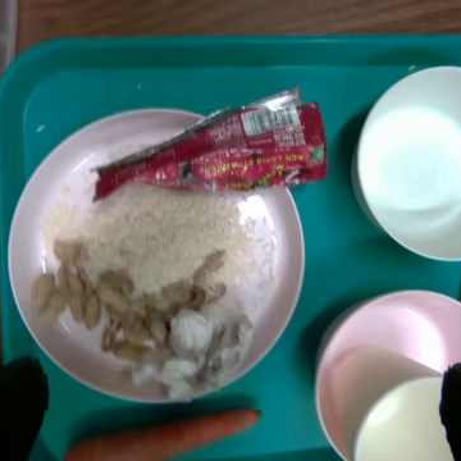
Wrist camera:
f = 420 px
Select the object closer to the gripper's fingertips: the red sauce packet @ (254, 147) or the carrot @ (160, 442).
a: the red sauce packet
b: the carrot
a: the red sauce packet
Versus the carrot @ (160, 442), is the white plate @ (55, 199) further right or further left in the image?
a: left
b: right
a: left
If the camera-carrying gripper advances 9 cm, do the fingertips stop short of the point even with the white plate @ (55, 199)?
a: Yes
b: No
a: Yes
